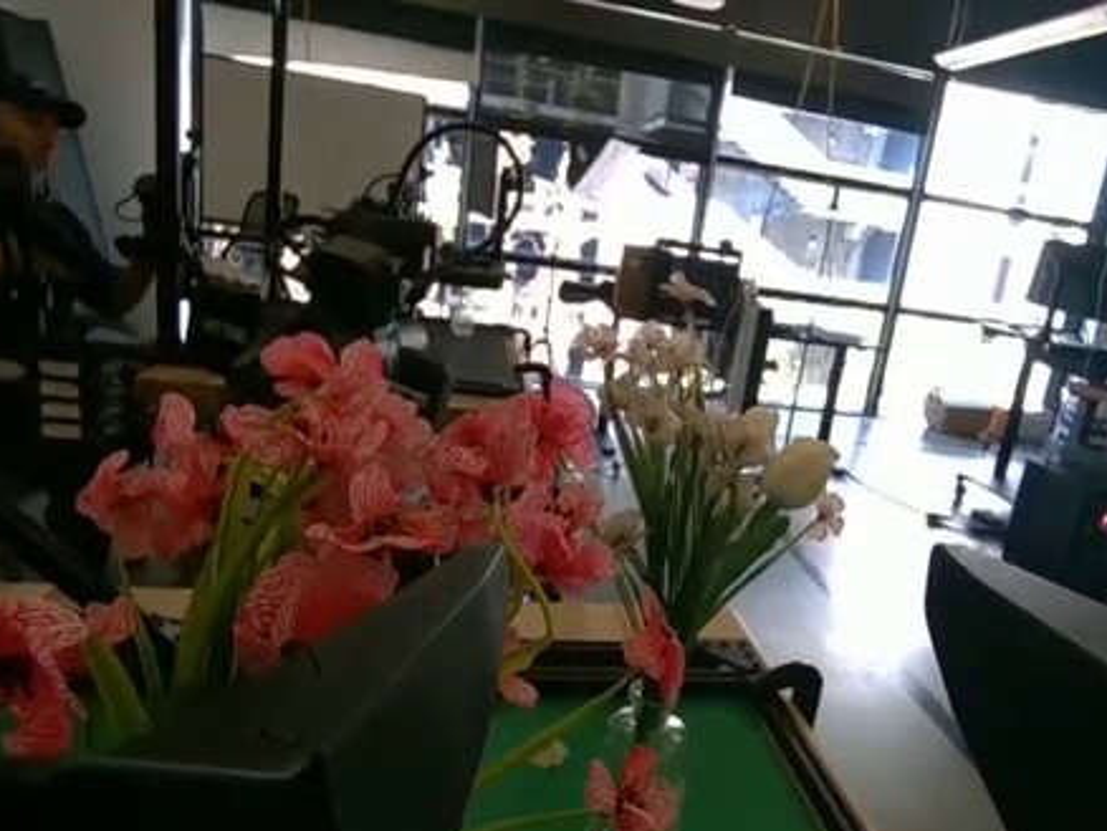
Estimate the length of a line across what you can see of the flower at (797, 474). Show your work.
Real span ~ 4.2 cm
Edge pixels: (778, 503), (820, 440)
Span in the image = sqrt((820 - 778)**2 + (503 - 440)**2) = 76 px
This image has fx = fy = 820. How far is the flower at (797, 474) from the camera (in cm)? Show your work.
Depth = focal length * real span / span in the image = 820 * 4.2 / 76 = 45.3 cm
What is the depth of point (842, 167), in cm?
495.6
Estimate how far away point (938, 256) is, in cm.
509.0
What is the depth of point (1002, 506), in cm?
425.5
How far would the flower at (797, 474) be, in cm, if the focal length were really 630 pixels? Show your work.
Depth = focal length * real span / span in the image = 630 * 4.2 / 76 = 34.8 cm
